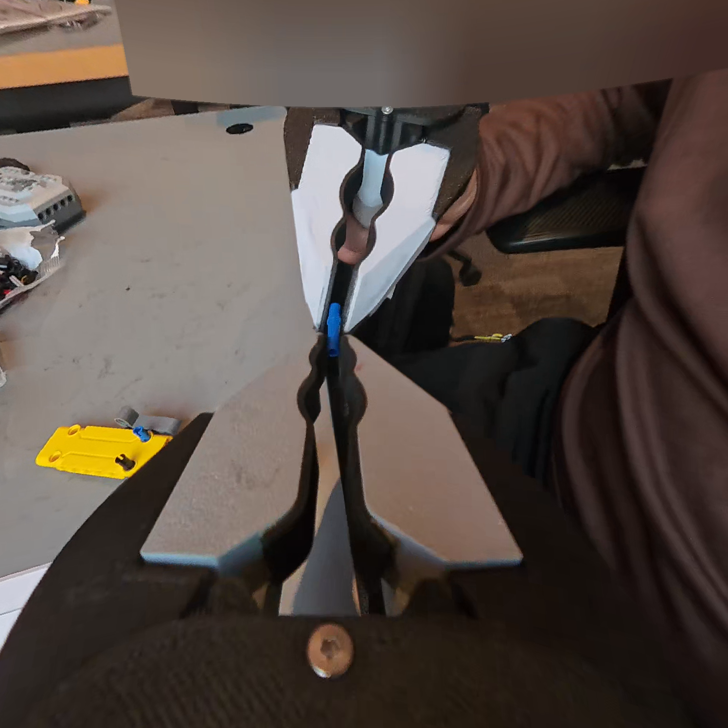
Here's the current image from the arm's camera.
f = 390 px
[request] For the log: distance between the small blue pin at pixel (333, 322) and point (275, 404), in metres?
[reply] Somewhere around 0.06 metres.
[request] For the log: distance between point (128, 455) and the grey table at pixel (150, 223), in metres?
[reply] Somewhere around 0.26 metres.
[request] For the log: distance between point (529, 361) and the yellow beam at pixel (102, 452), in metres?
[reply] Somewhere around 0.31 metres.
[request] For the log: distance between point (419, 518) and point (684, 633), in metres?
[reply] Somewhere around 0.21 metres.
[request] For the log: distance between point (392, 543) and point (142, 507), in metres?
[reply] Somewhere around 0.05 metres.
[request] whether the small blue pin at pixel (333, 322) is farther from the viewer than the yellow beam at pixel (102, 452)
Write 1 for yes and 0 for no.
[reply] 0
